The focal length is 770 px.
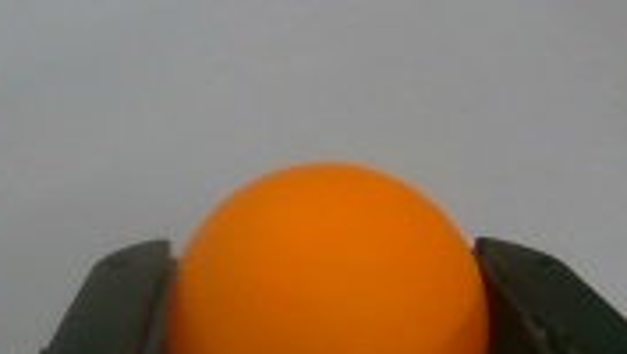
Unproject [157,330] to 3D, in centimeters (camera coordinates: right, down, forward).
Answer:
(-1.7, 1.7, 8.2)

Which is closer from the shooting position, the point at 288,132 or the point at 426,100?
the point at 288,132

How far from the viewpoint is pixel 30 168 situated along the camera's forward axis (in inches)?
8.36

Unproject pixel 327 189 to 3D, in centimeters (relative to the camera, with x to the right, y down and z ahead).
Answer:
(0.1, 0.1, 7.7)

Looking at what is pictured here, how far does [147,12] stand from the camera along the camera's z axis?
26.4 cm

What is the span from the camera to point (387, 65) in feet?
0.926

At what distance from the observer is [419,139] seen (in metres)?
0.263

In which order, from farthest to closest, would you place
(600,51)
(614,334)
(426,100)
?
(600,51), (426,100), (614,334)

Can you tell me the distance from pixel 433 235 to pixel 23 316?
139 millimetres

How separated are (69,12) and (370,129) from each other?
0.106 m

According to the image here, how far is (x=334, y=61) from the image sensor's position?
10.83 inches

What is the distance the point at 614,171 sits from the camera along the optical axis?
0.281m

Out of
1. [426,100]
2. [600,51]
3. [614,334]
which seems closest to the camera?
[614,334]

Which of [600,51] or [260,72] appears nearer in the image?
[260,72]

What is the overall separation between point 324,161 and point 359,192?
16.8cm

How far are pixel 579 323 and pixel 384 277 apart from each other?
0.066 feet

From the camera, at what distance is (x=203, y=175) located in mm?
228

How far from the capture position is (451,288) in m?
0.076

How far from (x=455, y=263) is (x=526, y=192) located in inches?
7.58

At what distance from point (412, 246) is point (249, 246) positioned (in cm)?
1.6

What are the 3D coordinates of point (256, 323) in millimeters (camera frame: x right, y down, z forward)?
(-5, 14, 71)

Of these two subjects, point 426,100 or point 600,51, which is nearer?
point 426,100

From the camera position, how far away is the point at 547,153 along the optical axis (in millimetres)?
277
